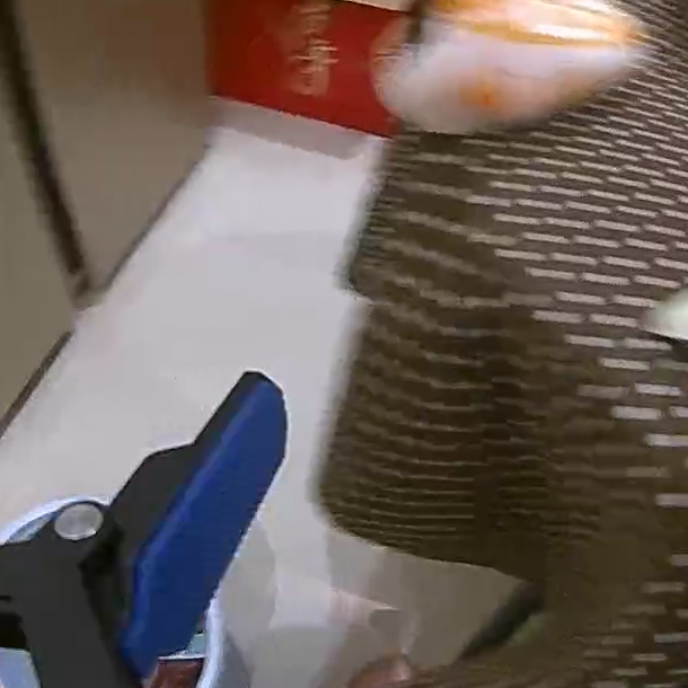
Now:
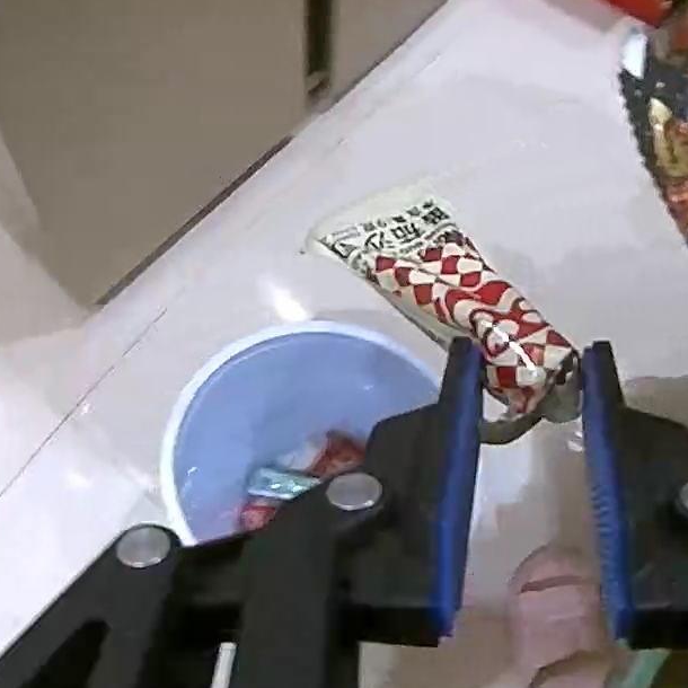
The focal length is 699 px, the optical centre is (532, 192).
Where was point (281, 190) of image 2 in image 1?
[70, 381]
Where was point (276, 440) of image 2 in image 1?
hidden
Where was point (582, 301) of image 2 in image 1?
hidden
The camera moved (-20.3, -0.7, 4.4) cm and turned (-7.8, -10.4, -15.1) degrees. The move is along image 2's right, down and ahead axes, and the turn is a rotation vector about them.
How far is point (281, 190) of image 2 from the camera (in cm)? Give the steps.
In image 1: (70, 381)
Lens distortion: too large to triangulate
Estimated depth ≈ 91.3 cm
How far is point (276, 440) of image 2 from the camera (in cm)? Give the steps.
In image 1: hidden, so can't triangulate
Estimated depth ≈ 64.5 cm
